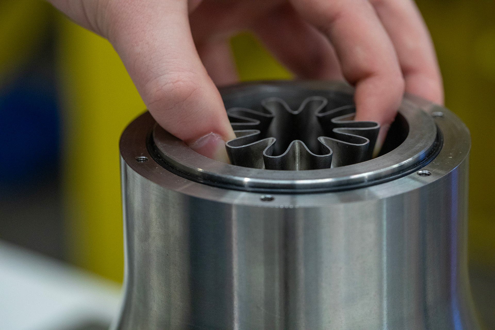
Need depth of the point at (315, 127) from the camera. A rough figure will do. -> 33 cm
Which is closest to the camera between the circular metal rim at pixel (295, 201) and the point at (368, 39)? -> the circular metal rim at pixel (295, 201)
If you stretched a string from the point at (315, 127) straight to the circular metal rim at pixel (295, 201), how long would it be? A rough figure will do. -> 10 cm
What distance is the point at (327, 200) from the camera at? A rough figure will do. -> 24 cm
